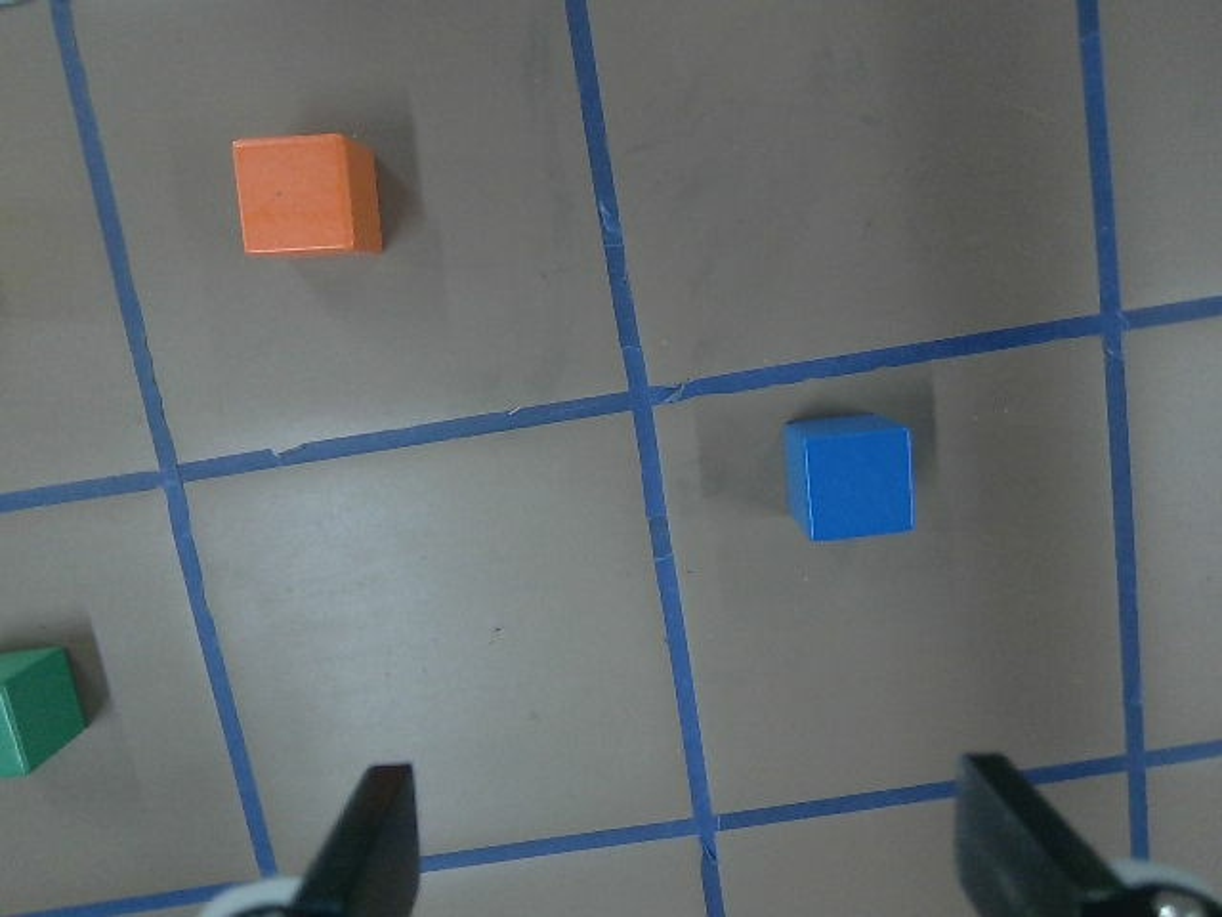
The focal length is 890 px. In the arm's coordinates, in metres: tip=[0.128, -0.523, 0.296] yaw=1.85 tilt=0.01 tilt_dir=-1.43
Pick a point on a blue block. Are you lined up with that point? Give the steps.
Blue block: at (850, 463)
Where the gripper would land: (646, 506)
Offset right in the image ≈ 0.092 m
Offset up in the image ≈ 0.027 m
Image right, in the arm's axes = (cos(yaw), sin(yaw)) = (cos(1.85), sin(1.85)) = (-0.276, 0.961)
Image up, in the arm's axes = (-sin(yaw), cos(yaw)) = (-0.961, -0.276)
Move = offset right * image right + offset up * image up = 0.092 * (-0.276, 0.961) + 0.027 * (-0.961, -0.276) = (-0.051, 0.081) m
Goal = tip + move = (0.128, -0.523) + (-0.051, 0.081) = (0.077, -0.442) m
Length of the move = sqrt((-0.051)^2 + 0.081^2) = 0.096 m
Lined up (within 0.02 m)? 0.096 >= 0.02, so no
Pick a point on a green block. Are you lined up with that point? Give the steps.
Green block: at (41, 707)
Where the gripper would land: (646, 506)
Offset right in the image ≈ -0.313 m
Offset up in the image ≈ -0.092 m
Image right, in the arm's axes = (cos(yaw), sin(yaw)) = (cos(1.85), sin(1.85)) = (-0.276, 0.961)
Image up, in the arm's axes = (-sin(yaw), cos(yaw)) = (-0.961, -0.276)
Move = offset right * image right + offset up * image up = -0.313 * (-0.276, 0.961) + (-0.092) * (-0.961, -0.276) = (0.175, -0.275) m
Goal = tip + move = (0.128, -0.523) + (0.175, -0.275) = (0.303, -0.798) m
Length of the move = sqrt(0.175^2 + (-0.275)^2) = 0.326 m
Lined up (within 0.02 m)? 0.326 >= 0.02, so no
